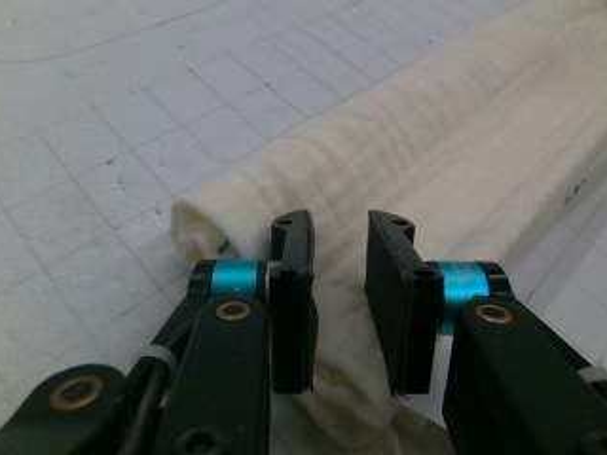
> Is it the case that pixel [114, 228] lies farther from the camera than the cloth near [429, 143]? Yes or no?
No
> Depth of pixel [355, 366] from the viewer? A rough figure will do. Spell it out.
Nine centimetres
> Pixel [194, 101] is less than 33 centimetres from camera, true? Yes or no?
Yes
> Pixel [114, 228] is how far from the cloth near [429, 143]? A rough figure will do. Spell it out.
Eleven centimetres
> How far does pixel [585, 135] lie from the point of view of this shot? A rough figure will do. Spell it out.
Sixteen centimetres
